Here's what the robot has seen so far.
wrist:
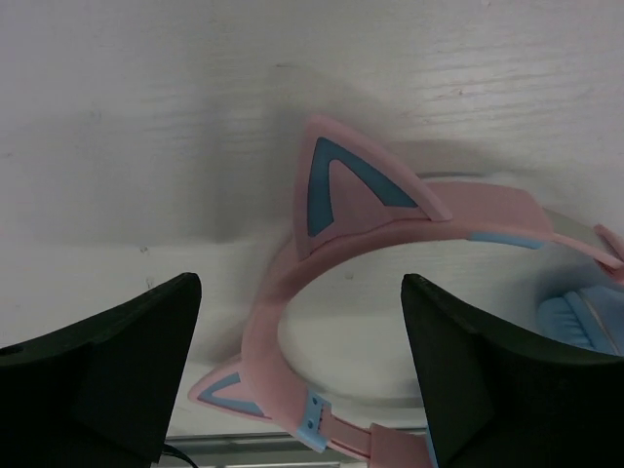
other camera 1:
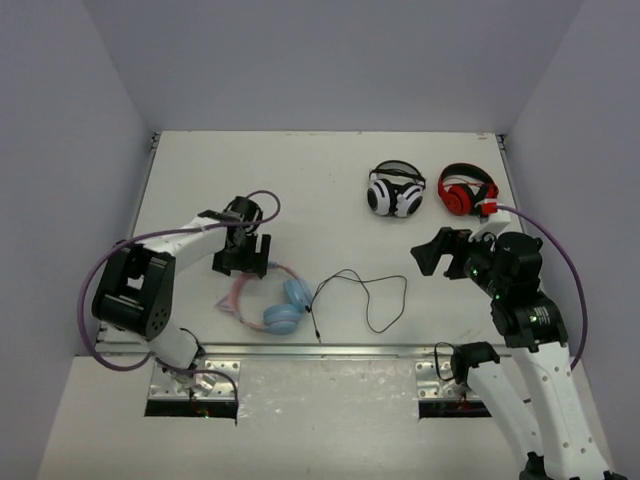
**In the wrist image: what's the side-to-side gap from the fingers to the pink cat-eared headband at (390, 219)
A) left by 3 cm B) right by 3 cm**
B) right by 3 cm

